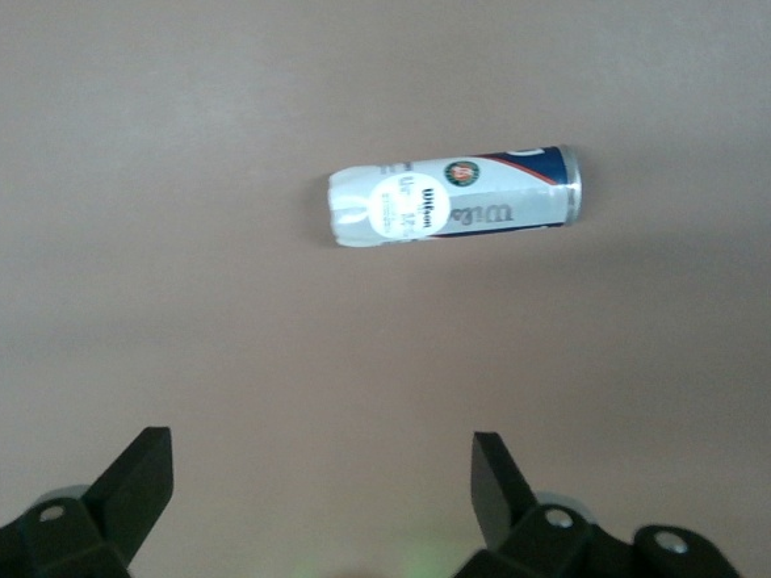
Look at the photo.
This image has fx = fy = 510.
Q1. Tell me the horizontal and vertical moves to align the end effector with the can. I need it in centimeters. Tell me briefly.
A1. Roughly 9.6 cm right and 10.0 cm up.

Q2. How far must the end effector move forward until its tips are level with the can, in centimeters? Answer in a sentence.
A2. The can is 28.3 cm ahead.

